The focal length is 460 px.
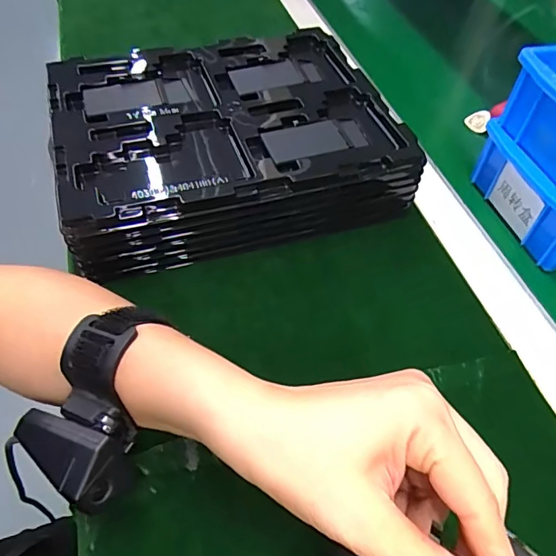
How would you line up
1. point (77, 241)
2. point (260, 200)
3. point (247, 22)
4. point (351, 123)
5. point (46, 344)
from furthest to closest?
point (247, 22)
point (351, 123)
point (260, 200)
point (77, 241)
point (46, 344)

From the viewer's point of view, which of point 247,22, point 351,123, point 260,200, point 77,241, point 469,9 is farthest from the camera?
point 469,9

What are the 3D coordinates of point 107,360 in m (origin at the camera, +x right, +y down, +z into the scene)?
(-0.083, 0.040, 0.227)

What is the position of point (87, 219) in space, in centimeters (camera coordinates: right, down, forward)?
(-12.4, -3.8, 30.1)

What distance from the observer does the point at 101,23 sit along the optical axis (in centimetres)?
57.5

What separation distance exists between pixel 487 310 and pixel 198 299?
219 mm

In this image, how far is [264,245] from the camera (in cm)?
37.6

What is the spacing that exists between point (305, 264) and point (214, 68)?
0.20 m

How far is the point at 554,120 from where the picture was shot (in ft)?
1.12

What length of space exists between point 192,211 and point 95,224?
0.06 meters

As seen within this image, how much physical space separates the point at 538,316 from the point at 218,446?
273 millimetres

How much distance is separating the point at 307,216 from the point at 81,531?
0.825 ft

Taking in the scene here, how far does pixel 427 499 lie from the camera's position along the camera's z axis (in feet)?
0.67

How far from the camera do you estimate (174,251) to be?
0.35 metres

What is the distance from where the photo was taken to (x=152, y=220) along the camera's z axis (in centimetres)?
31.5

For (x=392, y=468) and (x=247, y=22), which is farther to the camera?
(x=247, y=22)

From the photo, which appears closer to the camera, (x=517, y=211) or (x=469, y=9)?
(x=517, y=211)

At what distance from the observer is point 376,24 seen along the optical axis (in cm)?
72.9

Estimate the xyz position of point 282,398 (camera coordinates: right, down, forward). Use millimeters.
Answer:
(2, 52, 203)

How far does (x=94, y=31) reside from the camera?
0.58 metres

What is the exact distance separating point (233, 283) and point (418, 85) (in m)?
0.69

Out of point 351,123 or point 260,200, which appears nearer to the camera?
point 260,200

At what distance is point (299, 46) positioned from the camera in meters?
0.46
